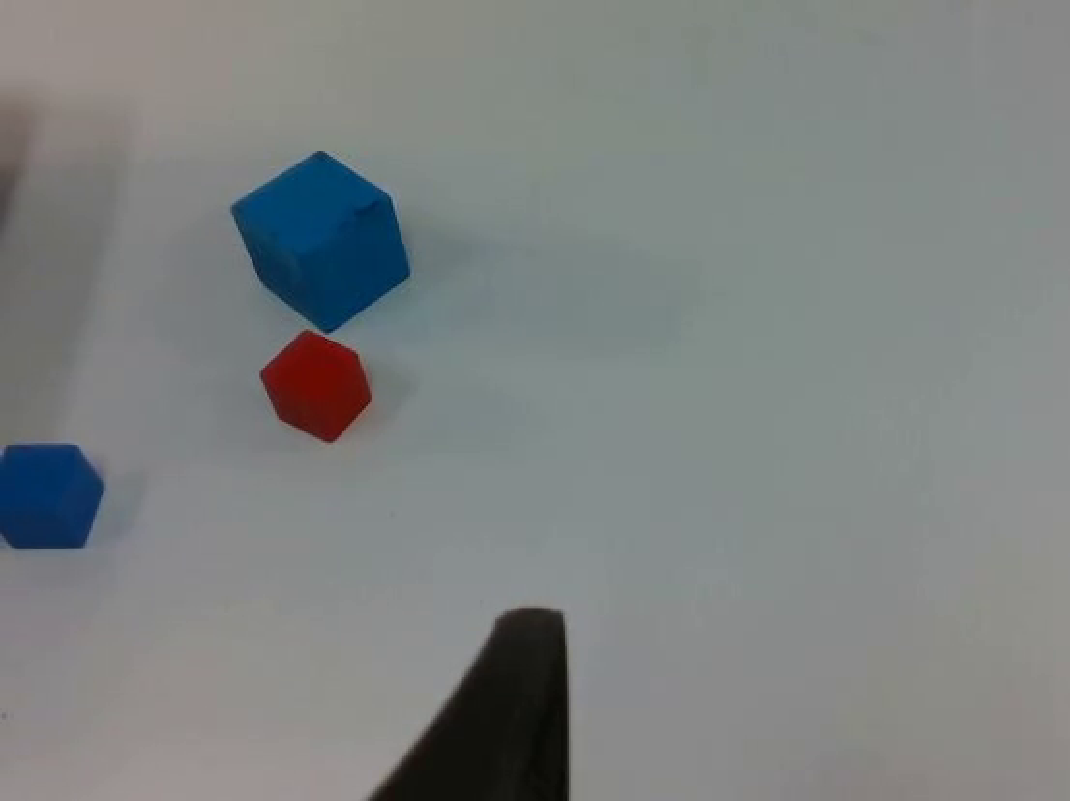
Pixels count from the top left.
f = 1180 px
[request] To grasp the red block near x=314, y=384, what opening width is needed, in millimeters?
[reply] 41 millimeters
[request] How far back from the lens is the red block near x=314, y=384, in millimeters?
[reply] 467 millimeters
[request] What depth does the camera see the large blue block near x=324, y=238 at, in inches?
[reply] 19.3 inches
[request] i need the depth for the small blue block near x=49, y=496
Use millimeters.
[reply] 438 millimeters
